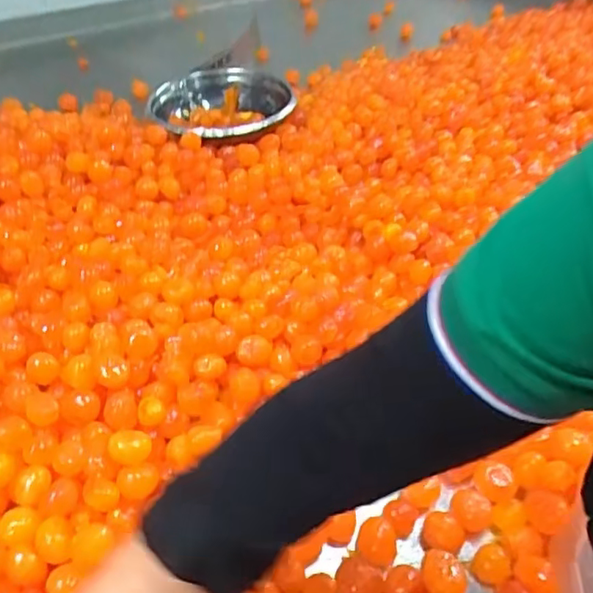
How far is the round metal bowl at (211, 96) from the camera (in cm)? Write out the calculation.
Edges: (146, 114), (296, 98)
Actual span ≈ 24.2 cm
Span in pixels = sqrt((296 - 146)^2 + (114 - 98)^2) = 151 px
Focal length ≈ 570 px
Depth = focal length * actual span / span in pixels = 570 * 24.2 / 151 = 91.4 cm
